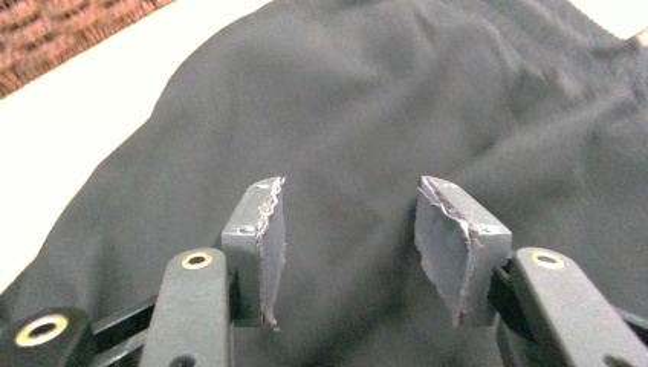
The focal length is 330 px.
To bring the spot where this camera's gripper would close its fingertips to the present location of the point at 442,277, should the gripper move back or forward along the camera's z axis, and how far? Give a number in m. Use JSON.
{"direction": "back", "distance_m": 0.028}

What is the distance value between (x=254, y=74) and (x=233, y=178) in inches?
2.51

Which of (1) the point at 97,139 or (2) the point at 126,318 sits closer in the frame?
(2) the point at 126,318

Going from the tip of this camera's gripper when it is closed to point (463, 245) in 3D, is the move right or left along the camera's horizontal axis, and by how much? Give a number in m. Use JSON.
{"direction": "right", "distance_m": 0.022}

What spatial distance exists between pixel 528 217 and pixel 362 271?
0.066 m

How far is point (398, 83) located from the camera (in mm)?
174

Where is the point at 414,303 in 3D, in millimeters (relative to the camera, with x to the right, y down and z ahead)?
(30, 39, 107)

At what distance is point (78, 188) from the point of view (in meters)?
0.167

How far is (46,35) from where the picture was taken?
0.678 feet

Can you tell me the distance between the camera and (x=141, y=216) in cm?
15.0

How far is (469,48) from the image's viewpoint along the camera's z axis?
0.589 feet

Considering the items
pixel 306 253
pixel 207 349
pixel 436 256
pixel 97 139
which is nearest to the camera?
pixel 207 349

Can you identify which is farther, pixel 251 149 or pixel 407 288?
pixel 251 149

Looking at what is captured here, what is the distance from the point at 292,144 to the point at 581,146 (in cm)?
12.7

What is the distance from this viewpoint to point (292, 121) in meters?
0.171

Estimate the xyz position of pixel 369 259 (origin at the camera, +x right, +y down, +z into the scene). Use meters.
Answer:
(0.016, 0.027, 0.117)

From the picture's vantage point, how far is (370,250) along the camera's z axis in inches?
4.71

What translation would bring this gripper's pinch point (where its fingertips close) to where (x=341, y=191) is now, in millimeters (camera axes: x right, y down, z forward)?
(-1, -3, 30)

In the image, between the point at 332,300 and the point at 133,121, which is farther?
the point at 133,121

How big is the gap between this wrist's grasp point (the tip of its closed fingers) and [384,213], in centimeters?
2.5

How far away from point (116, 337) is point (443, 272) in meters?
0.073

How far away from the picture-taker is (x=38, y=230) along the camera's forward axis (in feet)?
0.515

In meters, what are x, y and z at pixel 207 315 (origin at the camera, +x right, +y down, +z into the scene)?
(-0.019, 0.022, 0.055)

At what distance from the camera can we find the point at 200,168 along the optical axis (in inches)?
6.45

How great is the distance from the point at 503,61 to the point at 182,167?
0.569 feet

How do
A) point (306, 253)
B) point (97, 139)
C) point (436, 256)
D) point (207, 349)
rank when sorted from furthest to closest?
point (97, 139)
point (306, 253)
point (436, 256)
point (207, 349)

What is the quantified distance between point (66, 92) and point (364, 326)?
225 millimetres
